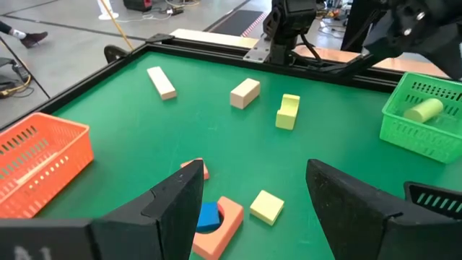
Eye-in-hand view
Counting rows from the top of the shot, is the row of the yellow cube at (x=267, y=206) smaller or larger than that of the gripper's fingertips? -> Larger.
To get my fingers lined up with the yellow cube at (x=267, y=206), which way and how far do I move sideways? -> Right by 3.0 centimeters.
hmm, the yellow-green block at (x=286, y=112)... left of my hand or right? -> Right.
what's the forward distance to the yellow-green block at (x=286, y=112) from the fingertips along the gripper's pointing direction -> 27.9 centimeters.
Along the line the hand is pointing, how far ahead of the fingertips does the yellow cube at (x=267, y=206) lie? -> 13.2 centimeters.
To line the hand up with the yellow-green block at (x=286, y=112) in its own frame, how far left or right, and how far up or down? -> Right by 7.8 centimeters and down by 4.6 centimeters.
